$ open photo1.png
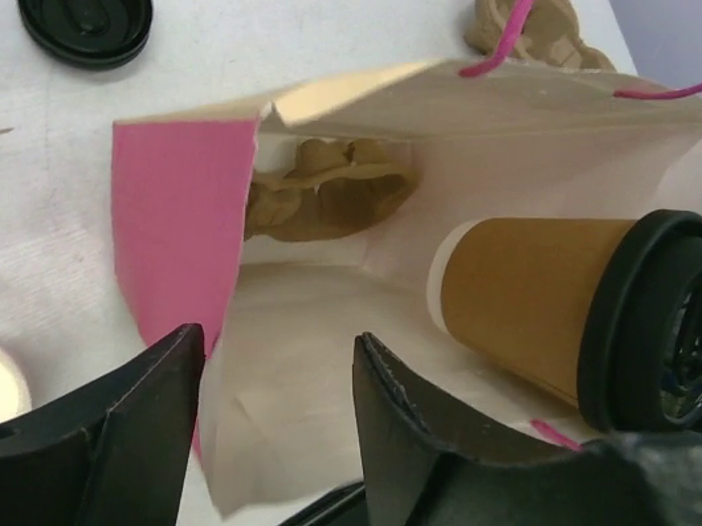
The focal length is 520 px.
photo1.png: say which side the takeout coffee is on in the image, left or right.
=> right
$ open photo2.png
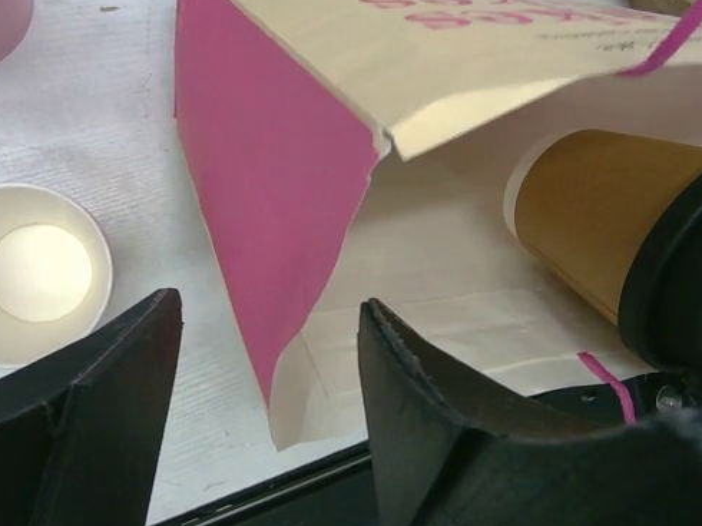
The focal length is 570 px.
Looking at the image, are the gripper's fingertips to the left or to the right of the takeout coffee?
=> left
